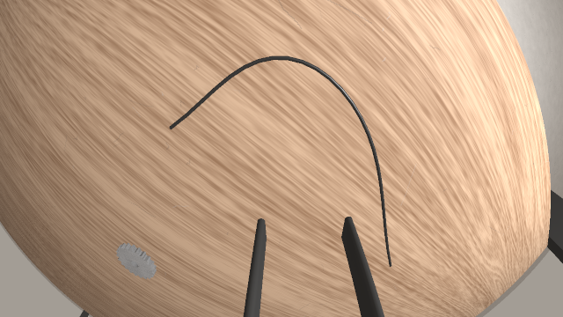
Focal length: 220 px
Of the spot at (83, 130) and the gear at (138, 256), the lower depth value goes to the spot at (83, 130).
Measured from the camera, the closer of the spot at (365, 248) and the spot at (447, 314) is the spot at (365, 248).
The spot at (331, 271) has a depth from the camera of 0.23 m.
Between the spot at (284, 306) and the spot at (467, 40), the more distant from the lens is the spot at (284, 306).
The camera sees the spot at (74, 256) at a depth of 0.26 m.
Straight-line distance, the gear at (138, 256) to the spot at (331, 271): 0.23 m.
